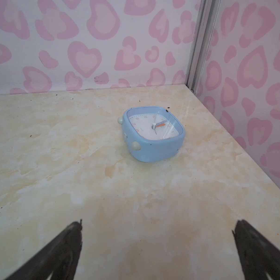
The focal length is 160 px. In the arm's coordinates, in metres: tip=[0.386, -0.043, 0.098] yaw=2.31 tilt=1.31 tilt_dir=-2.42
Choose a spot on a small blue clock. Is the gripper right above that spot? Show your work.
Small blue clock: pixel (153, 133)
Going straight down, the gripper lands at: (150, 269)
Gap right in the picture ≈ 0.000 m
Gap up in the picture ≈ 0.151 m
Picture right, in the arm's axes = (cos(yaw), sin(yaw)) = (cos(2.31), sin(2.31)) = (-0.674, 0.739)
Picture up, in the arm's axes = (-sin(yaw), cos(yaw)) = (-0.739, -0.674)
Move = gap right * picture right + gap up * picture up = 0.000 * (-0.674, 0.739) + 0.151 * (-0.739, -0.674) = (-0.112, -0.102) m
Goal = tip + move = (0.386, -0.043) + (-0.112, -0.102) = (0.274, -0.145) m
Distance to move = sqrt((-0.112)^2 + (-0.102)^2) = 0.151 m
Lined up (within 0.02 m)? 0.151 >= 0.02, so no
